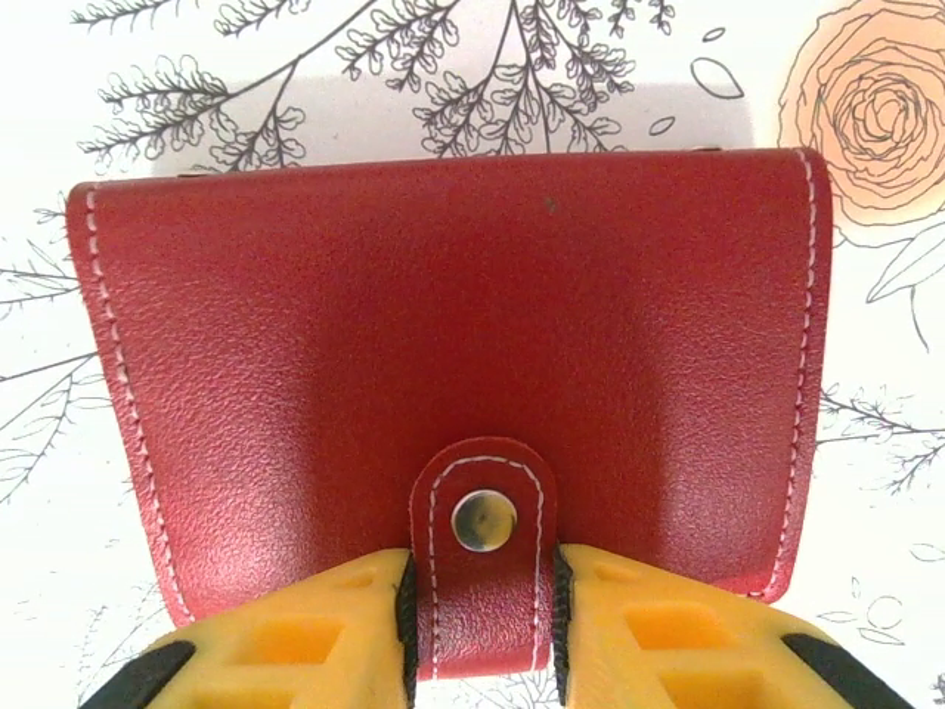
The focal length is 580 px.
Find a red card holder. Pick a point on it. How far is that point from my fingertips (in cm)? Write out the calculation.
Where the fingertips would meet: at (484, 573), depth ≈ 9.3 cm
Red card holder: at (310, 328), depth ≈ 7.9 cm
Ahead = object depth − fingertip depth = 7.9 − 9.3 = -1.4 cm
Right of the fingertips ≈ -2.4 cm
Down from the fingertips ≈ -3.9 cm
Straight-line distance = √(ahead² + right² + down²) = √((-1.4)² + (-2.4)² + (-3.9)²) = 4.8 cm
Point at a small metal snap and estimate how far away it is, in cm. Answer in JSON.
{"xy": [483, 516], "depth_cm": 8.3}
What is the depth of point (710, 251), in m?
0.08
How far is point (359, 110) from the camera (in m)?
0.09
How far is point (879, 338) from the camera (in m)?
0.10
